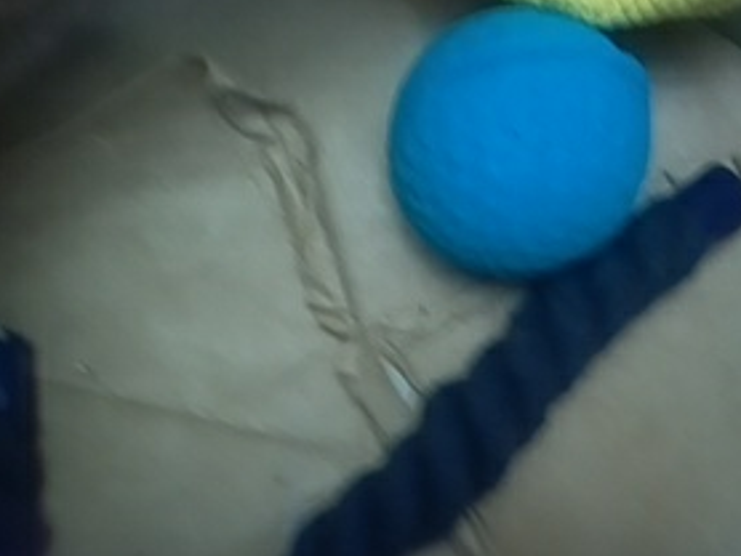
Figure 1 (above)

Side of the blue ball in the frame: right.
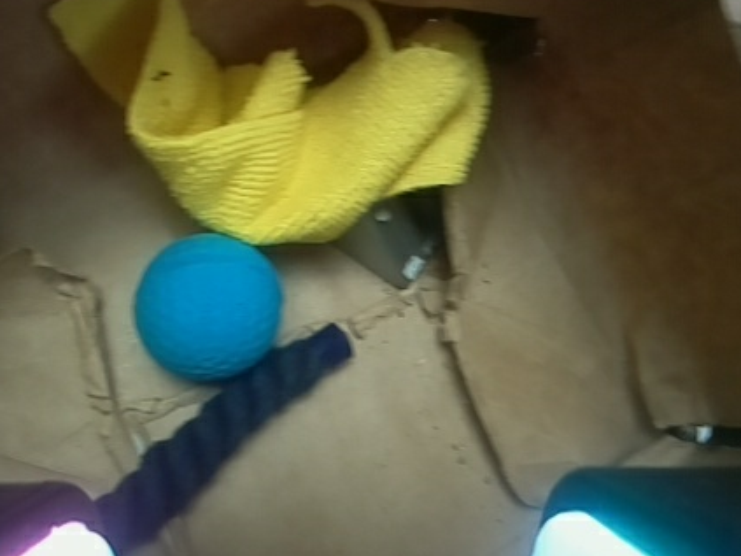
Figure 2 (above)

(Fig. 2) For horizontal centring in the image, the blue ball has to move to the right.
